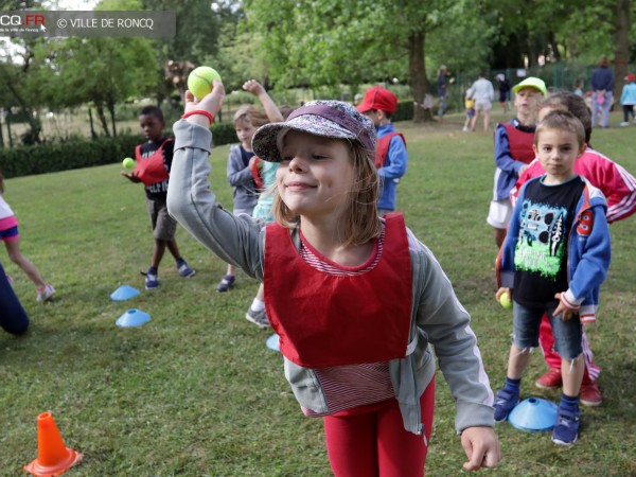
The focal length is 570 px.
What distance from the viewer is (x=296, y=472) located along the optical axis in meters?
3.21

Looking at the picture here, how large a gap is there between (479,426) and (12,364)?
14.0 feet

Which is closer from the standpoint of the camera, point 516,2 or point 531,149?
point 531,149

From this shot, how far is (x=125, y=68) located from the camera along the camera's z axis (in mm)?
28287

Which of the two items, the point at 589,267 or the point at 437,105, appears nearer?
the point at 589,267

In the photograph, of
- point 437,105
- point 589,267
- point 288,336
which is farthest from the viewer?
point 437,105

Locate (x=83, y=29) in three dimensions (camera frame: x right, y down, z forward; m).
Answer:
(-11.26, -10.04, 27.15)

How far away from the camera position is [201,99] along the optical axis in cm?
200

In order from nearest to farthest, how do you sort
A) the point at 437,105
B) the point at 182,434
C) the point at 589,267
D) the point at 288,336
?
1. the point at 288,336
2. the point at 589,267
3. the point at 182,434
4. the point at 437,105

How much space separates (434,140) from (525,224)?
53.2 ft

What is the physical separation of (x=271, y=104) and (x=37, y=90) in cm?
2760

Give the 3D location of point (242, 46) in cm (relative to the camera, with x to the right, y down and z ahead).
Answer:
(-569, -1443, 4269)

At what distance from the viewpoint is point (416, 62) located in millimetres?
22729

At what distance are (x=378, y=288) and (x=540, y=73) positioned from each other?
42.3 meters

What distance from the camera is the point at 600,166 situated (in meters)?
3.45

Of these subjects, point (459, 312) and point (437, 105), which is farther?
point (437, 105)

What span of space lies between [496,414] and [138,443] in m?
2.26

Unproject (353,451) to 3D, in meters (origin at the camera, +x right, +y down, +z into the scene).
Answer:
(0.14, 0.83, 2.23)

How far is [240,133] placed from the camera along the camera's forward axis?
17.1ft

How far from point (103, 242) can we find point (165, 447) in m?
6.08

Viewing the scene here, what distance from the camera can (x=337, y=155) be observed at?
1764mm

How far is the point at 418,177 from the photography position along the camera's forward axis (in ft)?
40.6

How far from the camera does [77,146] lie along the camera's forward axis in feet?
78.4
